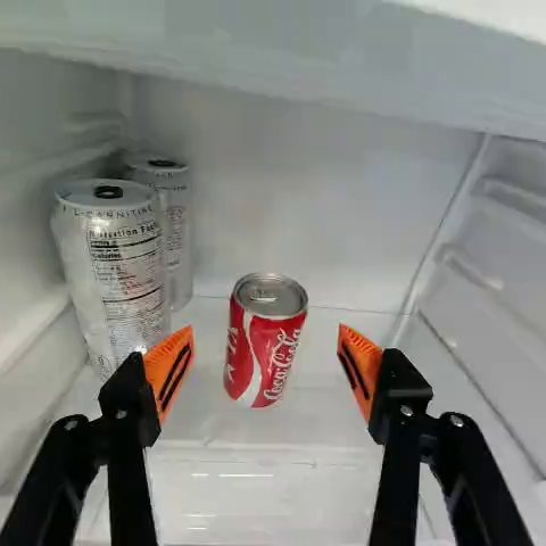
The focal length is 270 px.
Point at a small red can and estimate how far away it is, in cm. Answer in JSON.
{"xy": [269, 304], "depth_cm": 18.5}
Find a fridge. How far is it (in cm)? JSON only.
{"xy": [407, 158], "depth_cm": 28.8}
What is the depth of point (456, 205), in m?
0.311
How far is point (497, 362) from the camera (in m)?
0.263
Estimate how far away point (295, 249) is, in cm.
33.9
